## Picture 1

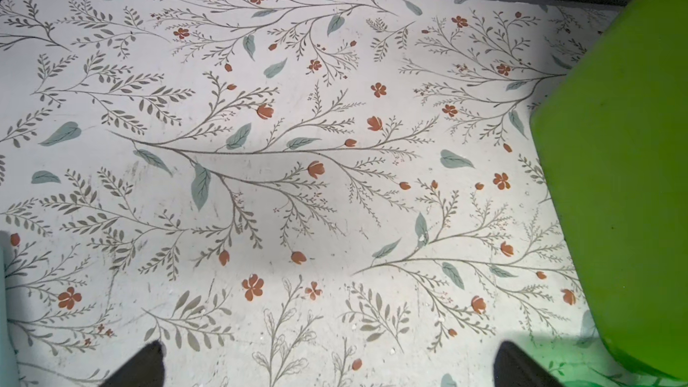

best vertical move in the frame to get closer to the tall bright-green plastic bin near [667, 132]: up
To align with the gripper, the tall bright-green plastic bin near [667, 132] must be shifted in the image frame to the left.
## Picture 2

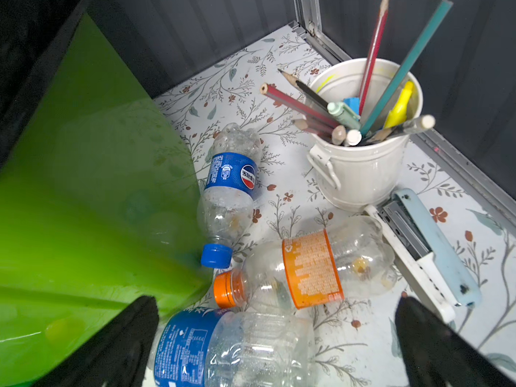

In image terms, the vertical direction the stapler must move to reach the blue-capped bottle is up.
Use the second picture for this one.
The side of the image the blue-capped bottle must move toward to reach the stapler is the right.
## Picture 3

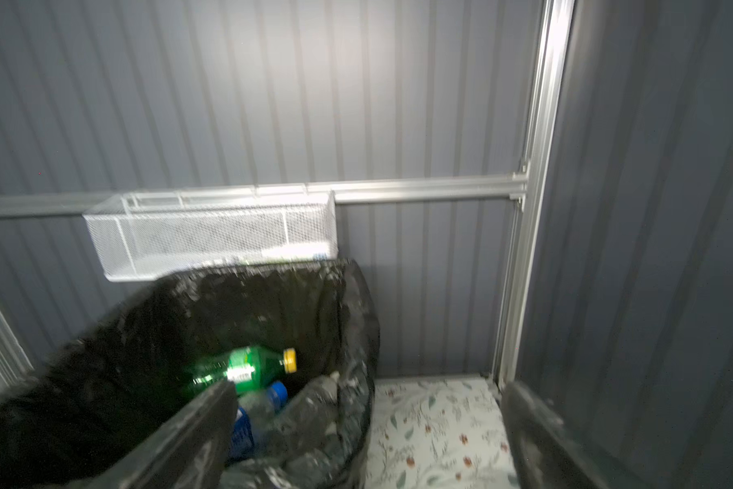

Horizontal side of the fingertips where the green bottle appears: left
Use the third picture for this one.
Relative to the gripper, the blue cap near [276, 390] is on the left.
